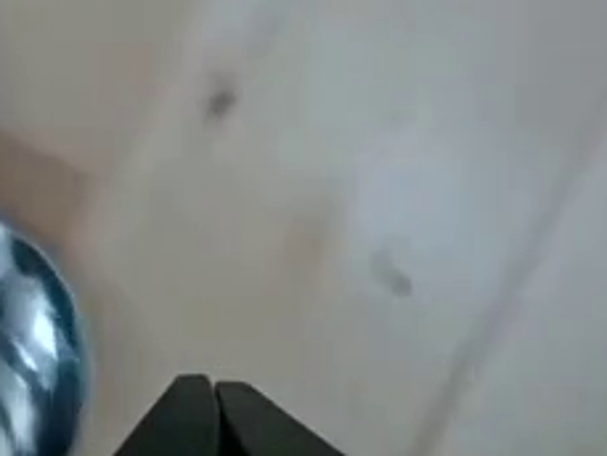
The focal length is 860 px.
what is distance of pixel 123,9 to the camera
(A) 17.8 centimetres (B) 27.5 centimetres
Answer:
A
Compare pixel 565,247 with pixel 19,285: which one is closer to the camera?
(A) pixel 19,285 (B) pixel 565,247
Answer:
A
distance from camera to pixel 269,282?
(A) 19.0 centimetres (B) 30.7 centimetres
Answer:
A
How far does the camera sit from pixel 274,9?
(A) 9.2 centimetres (B) 18.5 centimetres
Answer:
B
What's the camera depth reading for pixel 133,54?
(A) 11.6 centimetres (B) 17.9 centimetres (C) 7.5 centimetres (D) 27.6 centimetres
Answer:
B
How far apart, point to point, are pixel 274,9 and pixel 565,247?
(A) 5.5 centimetres (B) 8.3 centimetres
Answer:
B
